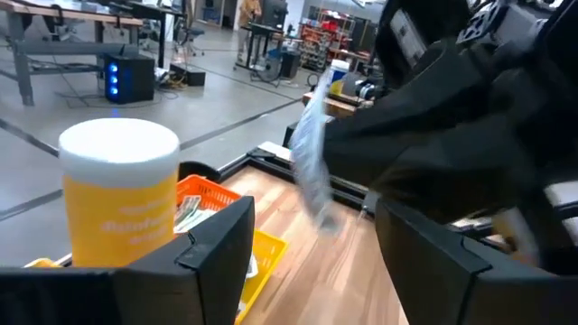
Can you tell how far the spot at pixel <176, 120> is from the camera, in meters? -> about 3.219 meters
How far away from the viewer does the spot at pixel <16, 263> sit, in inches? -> about 51.0 inches
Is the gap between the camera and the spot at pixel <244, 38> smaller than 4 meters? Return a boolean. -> false
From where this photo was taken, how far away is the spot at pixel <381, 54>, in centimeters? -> about 19.1 centimeters
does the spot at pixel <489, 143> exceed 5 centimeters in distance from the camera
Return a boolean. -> true
